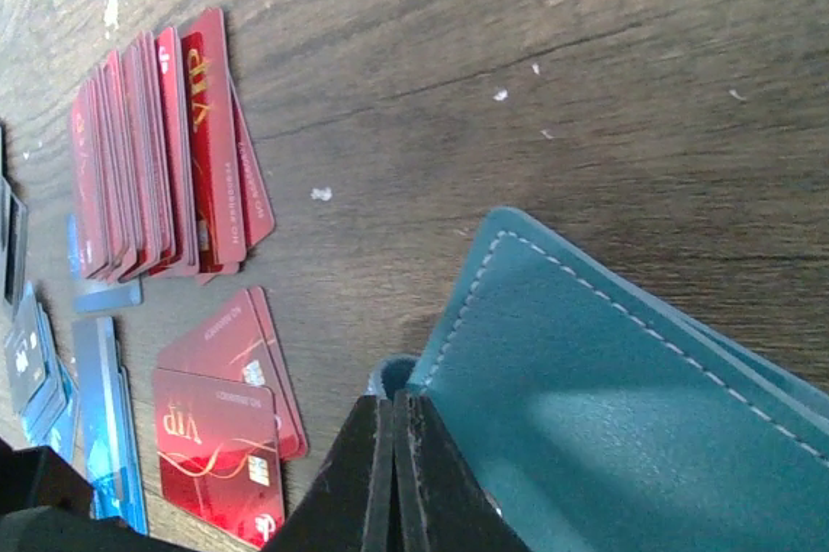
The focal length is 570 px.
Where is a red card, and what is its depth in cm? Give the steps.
Location: (217, 427)
Edge pixels: (211, 378), (226, 530)
Apparent size = sqrt((226 - 211)**2 + (530 - 378)**2) = 153 px
Physical size ~ 5.4 cm
Distance from the camera = focal length * physical size / apparent size = 570 * 5.4 / 153 = 20.1 cm
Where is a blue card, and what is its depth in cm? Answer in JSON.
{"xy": [93, 297], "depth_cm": 28.0}
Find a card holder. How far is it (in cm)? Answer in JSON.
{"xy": [633, 442], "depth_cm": 7.3}
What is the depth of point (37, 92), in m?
0.336
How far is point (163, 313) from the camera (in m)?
0.230
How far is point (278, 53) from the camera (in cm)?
17.0
